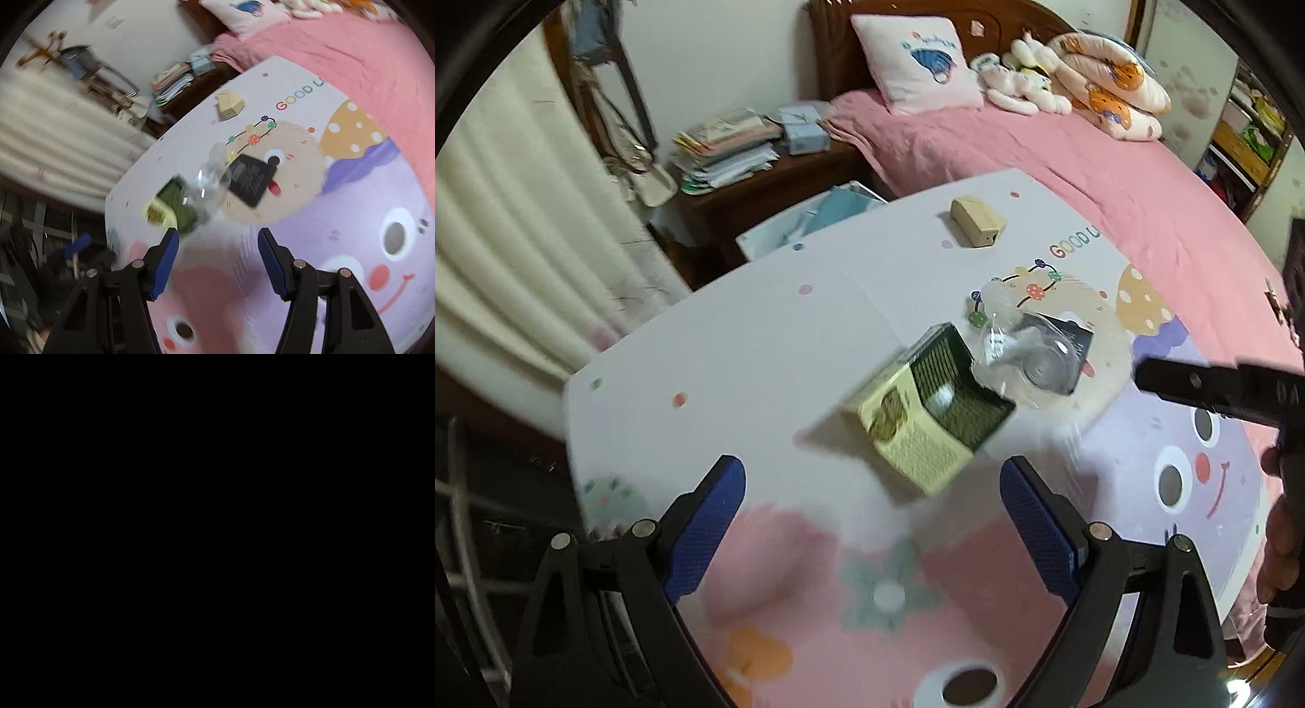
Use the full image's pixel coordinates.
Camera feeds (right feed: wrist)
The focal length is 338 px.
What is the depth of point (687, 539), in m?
0.071
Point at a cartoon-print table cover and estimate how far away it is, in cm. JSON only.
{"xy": [772, 347], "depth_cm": 27.3}
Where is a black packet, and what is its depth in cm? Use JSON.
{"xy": [1074, 334], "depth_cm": 25.6}
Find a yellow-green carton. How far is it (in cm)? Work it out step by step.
Position in the image: (924, 420)
Endpoints: (893, 363), (974, 455)
Span in pixels = sqrt((974 - 893)^2 + (455 - 363)^2) = 123 px
Physical span ≈ 7.9 cm
Distance from the camera = focal length * physical span / span in pixels = 338 * 7.9 / 123 = 21.7 cm
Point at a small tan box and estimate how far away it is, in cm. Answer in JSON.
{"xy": [976, 220], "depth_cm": 30.4}
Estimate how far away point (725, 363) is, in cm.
26.8
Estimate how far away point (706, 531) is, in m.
0.083
